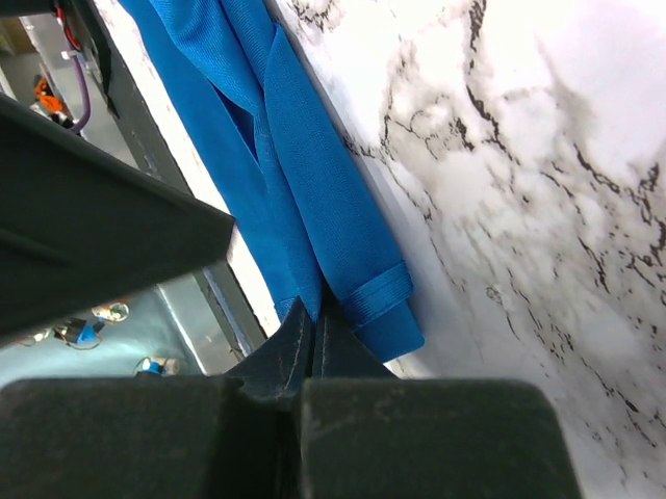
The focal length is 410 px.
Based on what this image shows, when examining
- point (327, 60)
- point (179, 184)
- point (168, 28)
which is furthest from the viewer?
point (179, 184)

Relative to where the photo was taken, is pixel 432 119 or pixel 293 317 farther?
pixel 293 317

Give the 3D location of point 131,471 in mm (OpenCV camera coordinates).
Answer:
(-15, 16, 30)

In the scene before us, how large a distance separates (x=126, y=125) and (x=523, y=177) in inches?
15.19

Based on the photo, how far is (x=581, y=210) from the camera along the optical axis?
0.228 feet

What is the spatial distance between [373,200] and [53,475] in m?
0.095

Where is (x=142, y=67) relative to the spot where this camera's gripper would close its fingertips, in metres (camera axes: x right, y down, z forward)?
(-0.117, -0.137, 0.108)

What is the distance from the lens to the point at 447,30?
7.5 cm

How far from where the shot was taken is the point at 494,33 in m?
0.069

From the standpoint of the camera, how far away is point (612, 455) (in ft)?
0.282

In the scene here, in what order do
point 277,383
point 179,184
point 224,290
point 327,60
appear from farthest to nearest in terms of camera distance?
point 224,290
point 179,184
point 327,60
point 277,383

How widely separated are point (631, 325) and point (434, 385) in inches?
2.26

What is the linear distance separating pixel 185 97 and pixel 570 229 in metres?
0.151

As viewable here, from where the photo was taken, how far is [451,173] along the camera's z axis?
89 millimetres

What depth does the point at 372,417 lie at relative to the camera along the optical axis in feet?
0.104

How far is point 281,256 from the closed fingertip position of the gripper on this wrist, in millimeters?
27

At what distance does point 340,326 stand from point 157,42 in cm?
13.7

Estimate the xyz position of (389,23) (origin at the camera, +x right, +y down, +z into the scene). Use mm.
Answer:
(11, -48, 86)

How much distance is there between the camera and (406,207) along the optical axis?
107mm

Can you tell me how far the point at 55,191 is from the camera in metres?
0.080

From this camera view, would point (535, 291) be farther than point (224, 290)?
No

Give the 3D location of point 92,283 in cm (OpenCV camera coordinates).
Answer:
(-4.9, 0.6, 8.2)

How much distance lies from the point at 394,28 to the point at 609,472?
0.107m

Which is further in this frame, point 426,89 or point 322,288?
point 322,288

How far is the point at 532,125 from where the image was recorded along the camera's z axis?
0.070 meters

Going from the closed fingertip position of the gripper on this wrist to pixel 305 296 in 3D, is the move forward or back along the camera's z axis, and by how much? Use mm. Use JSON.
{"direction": "back", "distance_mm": 22}

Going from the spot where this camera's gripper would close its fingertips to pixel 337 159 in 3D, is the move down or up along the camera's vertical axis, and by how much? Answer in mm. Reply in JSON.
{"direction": "up", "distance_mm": 45}
